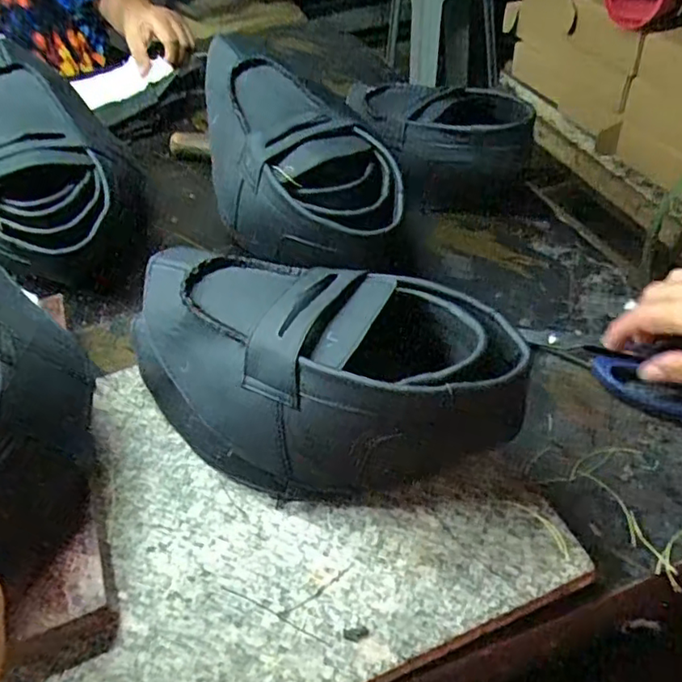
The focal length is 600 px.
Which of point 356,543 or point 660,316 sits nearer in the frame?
point 356,543

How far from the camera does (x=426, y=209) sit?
0.58 meters

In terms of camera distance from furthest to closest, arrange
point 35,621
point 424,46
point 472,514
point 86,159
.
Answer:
point 424,46
point 86,159
point 472,514
point 35,621

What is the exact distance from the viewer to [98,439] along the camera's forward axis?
16.26 inches

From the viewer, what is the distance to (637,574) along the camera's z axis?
332 mm

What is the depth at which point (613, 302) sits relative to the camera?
1.580 feet

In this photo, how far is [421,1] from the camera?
1.94 metres

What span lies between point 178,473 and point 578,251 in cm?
37.9

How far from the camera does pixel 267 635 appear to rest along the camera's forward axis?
0.31m

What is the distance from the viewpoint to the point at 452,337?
1.165 ft

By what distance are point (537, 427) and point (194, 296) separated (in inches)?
9.56

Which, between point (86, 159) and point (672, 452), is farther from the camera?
point (86, 159)

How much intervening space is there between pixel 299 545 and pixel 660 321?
0.26 m

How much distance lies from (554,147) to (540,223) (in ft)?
2.88

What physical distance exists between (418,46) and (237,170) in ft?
6.39

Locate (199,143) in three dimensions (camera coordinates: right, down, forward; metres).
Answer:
(-0.168, -0.234, 0.717)

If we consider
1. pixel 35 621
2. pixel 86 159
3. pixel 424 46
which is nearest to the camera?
pixel 35 621

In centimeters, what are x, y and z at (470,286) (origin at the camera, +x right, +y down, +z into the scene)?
(11.0, -4.6, 51.4)

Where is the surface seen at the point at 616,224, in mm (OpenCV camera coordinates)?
(519, -219, 1136)

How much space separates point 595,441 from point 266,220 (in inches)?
12.03

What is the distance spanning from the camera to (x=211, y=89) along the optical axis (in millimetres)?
599

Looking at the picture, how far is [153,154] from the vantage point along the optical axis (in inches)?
30.26

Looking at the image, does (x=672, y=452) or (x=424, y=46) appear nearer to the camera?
(x=672, y=452)
